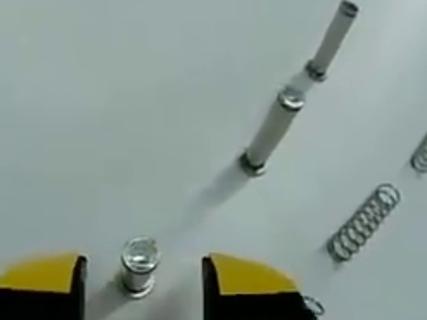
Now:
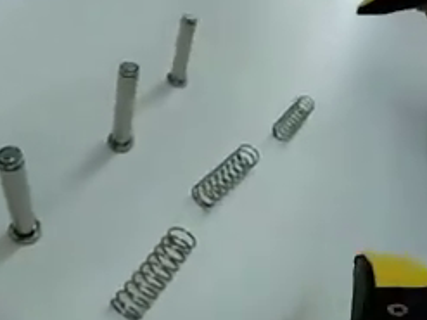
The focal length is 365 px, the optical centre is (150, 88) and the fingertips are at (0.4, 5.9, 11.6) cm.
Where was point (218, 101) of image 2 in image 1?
[359, 107]
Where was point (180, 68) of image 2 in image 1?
[324, 60]
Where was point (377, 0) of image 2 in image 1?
out of view
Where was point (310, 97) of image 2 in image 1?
out of view
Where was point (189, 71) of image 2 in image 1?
[331, 65]
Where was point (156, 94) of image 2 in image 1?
[291, 89]
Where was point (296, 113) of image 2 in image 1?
out of view
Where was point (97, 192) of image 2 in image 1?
[226, 229]
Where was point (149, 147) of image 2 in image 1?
[286, 172]
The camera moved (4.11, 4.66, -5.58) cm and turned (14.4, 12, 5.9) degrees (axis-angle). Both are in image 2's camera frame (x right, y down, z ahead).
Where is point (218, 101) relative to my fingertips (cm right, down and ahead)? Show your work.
Same point in image 1: (359, 107)
Lens distortion: noticeable, but triangulation still works here
Corrected for the turn = (359, 107) rotated by (-14.4, -12, -5.9) degrees = (278, 179)
Disparity in y = 179 - 101 = 78 px
Pixels from centre = 179 - 88 = 91 px
Depth = (focal length * move down - pixels from centre * move ahead) / disparity = (365 * 4.66 - 91 * (-5.58)) / 78 = (1700.9 - (-507.78)) / 78 = 2208.68 / 78 = 28.3 cm
Right of the camera = (x - centre x) * depth / focal length = (218 - 150) * 28.3 / 365 = 5.3 cm
Down from the camera = (y - centre y) * depth / focal length = (101 - 88) * 28.3 / 365 = 1.0 cm
From the fingertips = (right, down, depth) - fingertips = (5.3, 1.0, 28.3) - (0.4, 5.9, 11.6) = (4.9, -4.9, 16.7) cm
Between the fingers? no
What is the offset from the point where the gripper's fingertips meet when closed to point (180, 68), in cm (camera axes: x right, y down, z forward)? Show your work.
Same point in image 1: (324, 60)
Lens distortion: noticeable, but triangulation still works here
Corrected for the turn = (324, 60) rotated by (-14.4, -12, -5.9) degrees = (239, 138)
Disparity in y = 138 - 68 = 70 px
Pixels from centre = 138 - 88 = 50 px
Depth = (focal length * move down - pixels from centre * move ahead) / disparity = (365 * 4.66 - 50 * (-5.58)) / 70 = (1700.9 - (-279)) / 70 = 1979.9 / 70 = 28.3 cm
Right of the camera = (x - centre x) * depth / focal length = (180 - 150) * 28.3 / 365 = 2.3 cm
Down from the camera = (y - centre y) * depth / focal length = (68 - 88) * 28.3 / 365 = -1.6 cm
From the fingertips = (right, down, depth) - fingertips = (2.3, -1.6, 28.3) - (0.4, 5.9, 11.6) = (1.9, -7.5, 16.7) cm
Between the fingers? no
